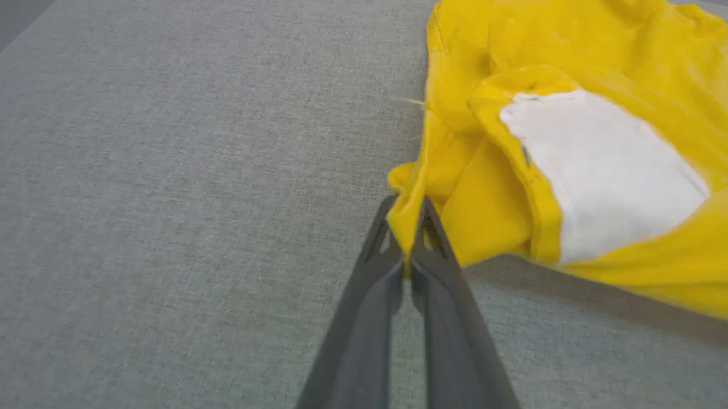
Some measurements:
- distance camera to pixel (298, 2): 0.24 meters.
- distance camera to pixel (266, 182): 0.18 meters.
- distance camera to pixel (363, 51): 0.22 meters.
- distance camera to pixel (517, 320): 0.14 meters.
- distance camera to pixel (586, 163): 0.12 meters.
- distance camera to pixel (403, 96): 0.20 meters.
